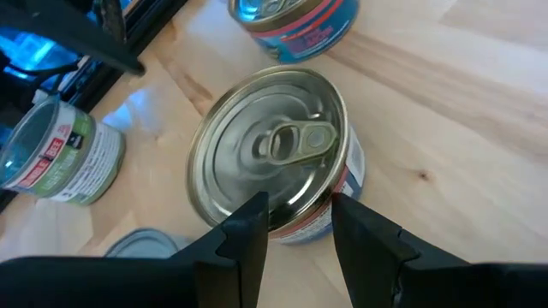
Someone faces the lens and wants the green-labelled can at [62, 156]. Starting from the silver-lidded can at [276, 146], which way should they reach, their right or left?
right

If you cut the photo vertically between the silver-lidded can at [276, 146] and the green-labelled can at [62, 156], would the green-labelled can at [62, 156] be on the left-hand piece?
yes

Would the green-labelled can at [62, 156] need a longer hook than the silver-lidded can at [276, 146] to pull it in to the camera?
yes

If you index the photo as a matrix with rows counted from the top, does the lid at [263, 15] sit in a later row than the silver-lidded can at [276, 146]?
no

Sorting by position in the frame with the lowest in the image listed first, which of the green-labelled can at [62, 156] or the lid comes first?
the green-labelled can

